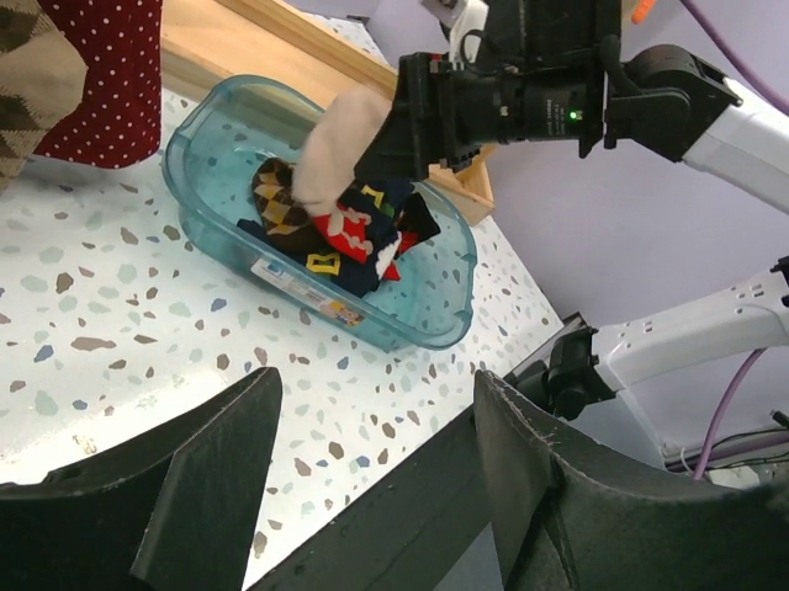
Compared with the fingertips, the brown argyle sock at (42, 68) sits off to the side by 21.3 centimetres to the left.
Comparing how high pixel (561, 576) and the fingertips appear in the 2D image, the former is lower.
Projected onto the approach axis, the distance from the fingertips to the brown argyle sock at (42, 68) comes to 22.4 centimetres.
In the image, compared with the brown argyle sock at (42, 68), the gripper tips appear lower.
